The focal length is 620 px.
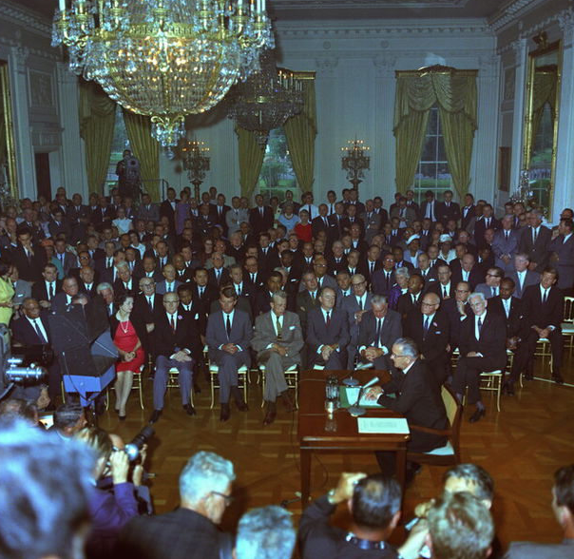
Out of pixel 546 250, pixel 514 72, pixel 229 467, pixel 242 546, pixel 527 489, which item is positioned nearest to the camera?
pixel 242 546

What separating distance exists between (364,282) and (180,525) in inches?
203

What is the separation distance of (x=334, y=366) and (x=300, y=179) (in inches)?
349

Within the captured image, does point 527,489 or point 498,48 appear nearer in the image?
point 527,489

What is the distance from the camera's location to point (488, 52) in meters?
14.1

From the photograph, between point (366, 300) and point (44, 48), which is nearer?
point (366, 300)

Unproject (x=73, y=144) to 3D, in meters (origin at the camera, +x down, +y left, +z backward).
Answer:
(-3.19, 5.02, -14.67)

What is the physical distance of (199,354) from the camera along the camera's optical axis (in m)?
7.00

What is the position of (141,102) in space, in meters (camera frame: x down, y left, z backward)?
(-1.51, 1.24, -5.30)

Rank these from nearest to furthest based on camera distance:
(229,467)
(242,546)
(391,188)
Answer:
1. (242,546)
2. (229,467)
3. (391,188)

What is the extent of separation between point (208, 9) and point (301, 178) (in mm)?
10264

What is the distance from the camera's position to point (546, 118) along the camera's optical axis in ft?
35.3

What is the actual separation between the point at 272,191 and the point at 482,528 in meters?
13.7

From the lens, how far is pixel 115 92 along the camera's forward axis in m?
5.32

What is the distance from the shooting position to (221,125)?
589 inches

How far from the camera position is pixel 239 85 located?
11275 millimetres

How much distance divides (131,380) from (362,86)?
10.4 m

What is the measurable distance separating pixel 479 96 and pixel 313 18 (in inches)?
166

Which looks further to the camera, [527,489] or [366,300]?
[366,300]

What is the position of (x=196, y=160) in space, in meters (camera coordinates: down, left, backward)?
(-2.78, 2.12, -14.53)

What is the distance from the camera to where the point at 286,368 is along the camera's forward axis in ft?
22.1

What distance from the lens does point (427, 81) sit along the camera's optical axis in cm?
1448

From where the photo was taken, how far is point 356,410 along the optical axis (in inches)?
189
